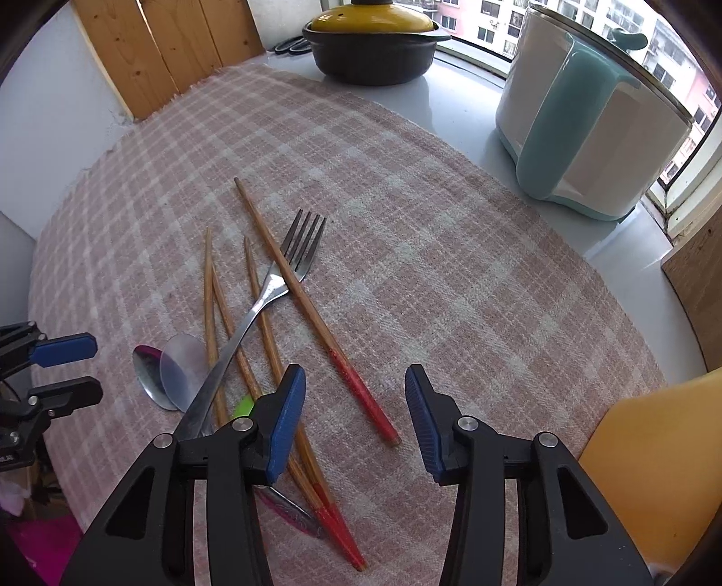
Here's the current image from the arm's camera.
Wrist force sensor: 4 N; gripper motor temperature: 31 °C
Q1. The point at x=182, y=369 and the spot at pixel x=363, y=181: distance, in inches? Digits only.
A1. 7.2

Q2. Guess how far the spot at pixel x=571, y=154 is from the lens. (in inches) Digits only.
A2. 4.2

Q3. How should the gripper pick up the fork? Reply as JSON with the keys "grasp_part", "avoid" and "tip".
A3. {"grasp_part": "handle", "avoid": "tines", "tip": "move the chopstick lying across it first, then lift gently"}

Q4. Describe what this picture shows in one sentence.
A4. A black gripper with blue finger pads reaches over a checkered cloth where red-tipped wooden chopsticks, a metal fork and spoons lie in a loose pile, with a yellow-lidded pot and a white and teal appliance near a window.

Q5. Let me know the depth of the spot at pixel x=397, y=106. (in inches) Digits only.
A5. 9.2

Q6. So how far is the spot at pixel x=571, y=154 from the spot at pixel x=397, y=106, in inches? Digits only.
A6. 7.5

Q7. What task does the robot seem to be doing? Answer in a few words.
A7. Picking up or sorting utensils

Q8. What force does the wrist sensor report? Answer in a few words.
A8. 4 N

